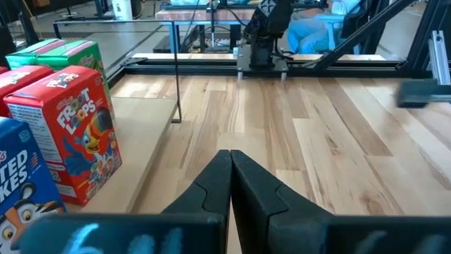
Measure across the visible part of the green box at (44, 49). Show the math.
True span ~ 7.2 cm
Edge pixels: (9, 64), (65, 41)
Apparent span = sqrt((65 - 9)**2 + (64 - 41)**2) = 61 px
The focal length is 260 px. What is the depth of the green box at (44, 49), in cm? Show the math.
Depth = focal length * true span / apparent span = 260 * 7.2 / 61 = 30.7 cm
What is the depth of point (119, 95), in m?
0.591
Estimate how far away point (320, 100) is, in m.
0.541
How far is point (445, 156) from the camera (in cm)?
37.7
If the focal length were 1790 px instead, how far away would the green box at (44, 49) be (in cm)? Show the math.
Depth = focal length * true span / apparent span = 1790 * 7.2 / 61 = 211.3 cm
